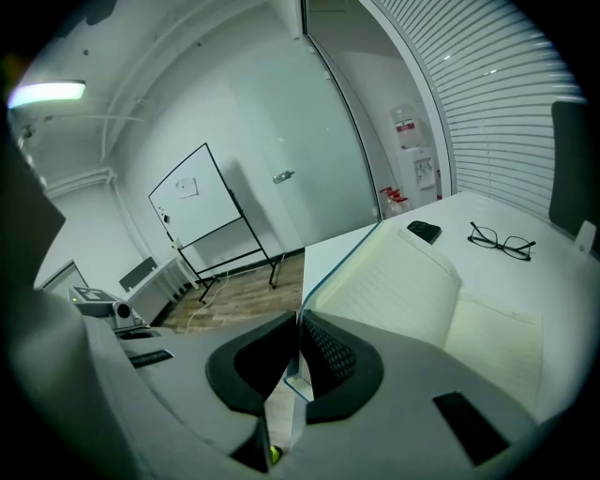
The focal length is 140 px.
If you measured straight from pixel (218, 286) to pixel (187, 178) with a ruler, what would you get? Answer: 1.64m.
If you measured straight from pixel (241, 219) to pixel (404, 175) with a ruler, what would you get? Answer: 2.01m.
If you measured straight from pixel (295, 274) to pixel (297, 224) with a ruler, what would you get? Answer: 0.58m.
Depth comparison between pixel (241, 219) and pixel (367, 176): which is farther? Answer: Pixel (241, 219).
